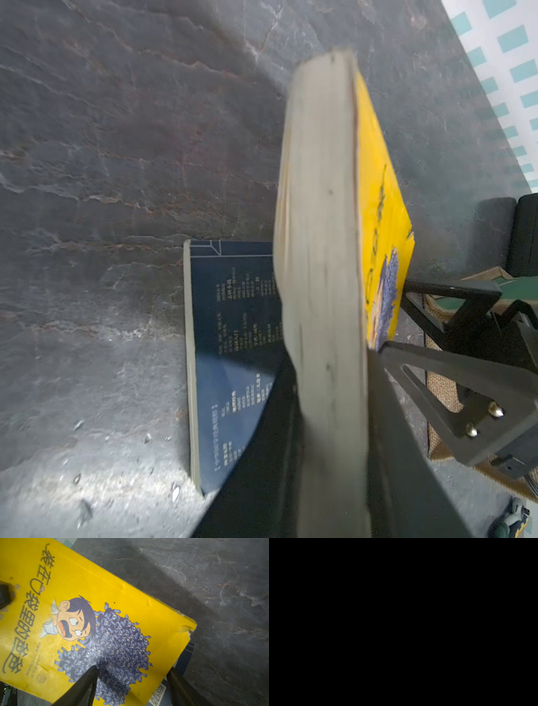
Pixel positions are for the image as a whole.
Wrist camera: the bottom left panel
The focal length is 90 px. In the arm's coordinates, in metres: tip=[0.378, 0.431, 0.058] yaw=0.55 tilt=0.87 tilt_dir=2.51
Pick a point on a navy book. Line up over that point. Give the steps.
Navy book: at (182, 661)
Going straight down, the gripper lands at: (132, 672)
Error right in the image ≈ 0.047 m
Error up in the image ≈ 0.010 m
Image right, in the arm's axes = (cos(yaw), sin(yaw)) = (cos(0.55), sin(0.55)) = (0.853, 0.523)
Image up, in the arm's axes = (-sin(yaw), cos(yaw)) = (-0.523, 0.853)
Move = error right * image right + error up * image up = 0.047 * (0.853, 0.523) + 0.010 * (-0.523, 0.853) = (0.035, 0.033) m
New position = tip + move = (0.378, 0.431) + (0.035, 0.033) = (0.413, 0.464) m
Length of the move = sqrt(0.035^2 + 0.033^2) = 0.048 m
Lined up before moving (within 0.02 m)? 0.048 >= 0.02, so no
